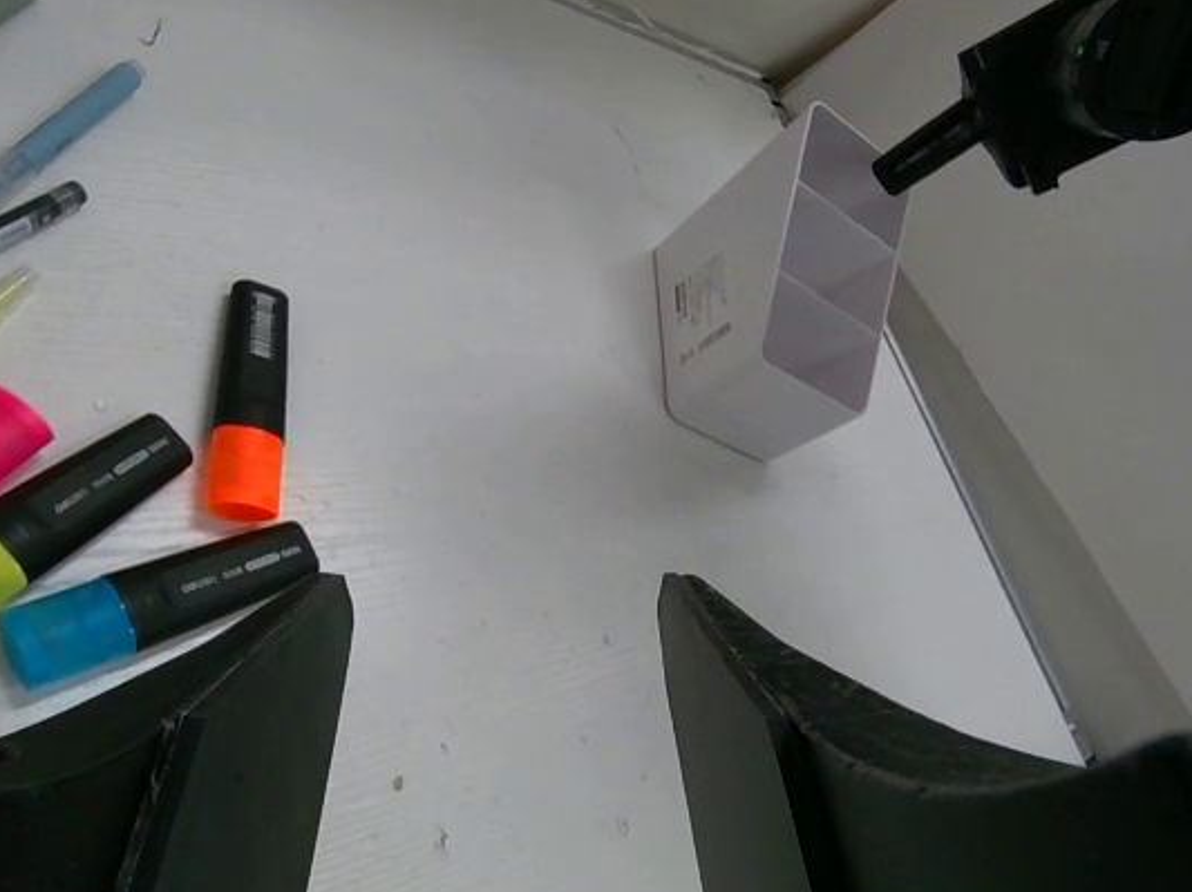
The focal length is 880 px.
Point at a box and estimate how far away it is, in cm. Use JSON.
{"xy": [777, 276], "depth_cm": 47.2}
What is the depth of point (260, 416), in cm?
32.9
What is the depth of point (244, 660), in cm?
10.1
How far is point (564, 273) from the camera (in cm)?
51.0
